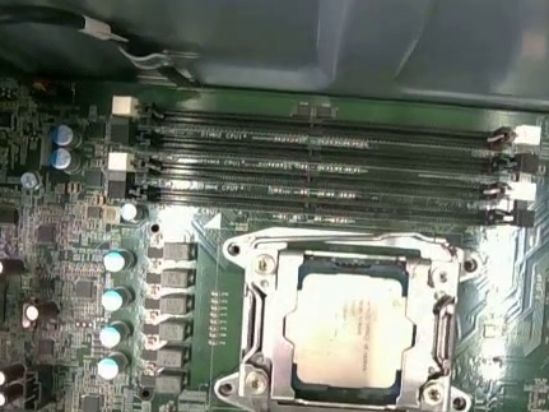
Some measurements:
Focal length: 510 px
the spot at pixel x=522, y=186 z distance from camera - 0.181 m
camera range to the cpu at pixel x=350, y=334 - 0.191 m
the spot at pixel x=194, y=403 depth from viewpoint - 0.203 m
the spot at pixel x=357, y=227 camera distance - 0.201 m
